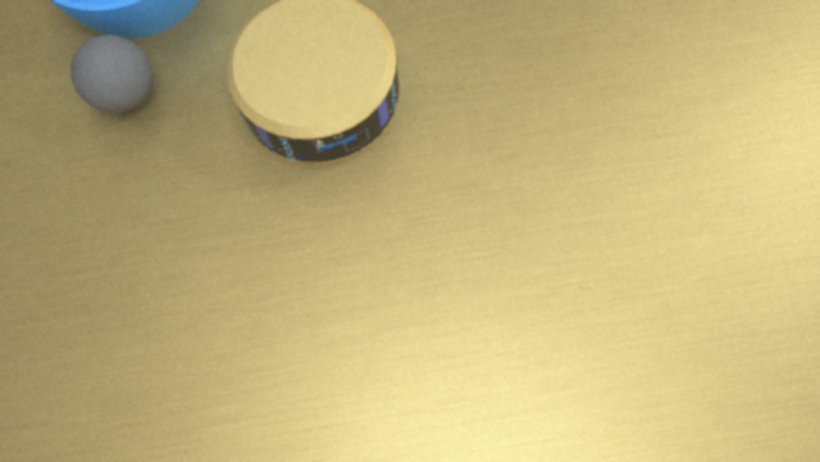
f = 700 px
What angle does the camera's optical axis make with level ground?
Around 69 degrees.
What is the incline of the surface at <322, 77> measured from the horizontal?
Around 0 degrees.
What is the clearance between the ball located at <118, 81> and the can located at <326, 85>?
Around 45 mm.
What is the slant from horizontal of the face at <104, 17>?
Around 81 degrees.
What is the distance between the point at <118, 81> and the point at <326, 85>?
Around 106 mm.
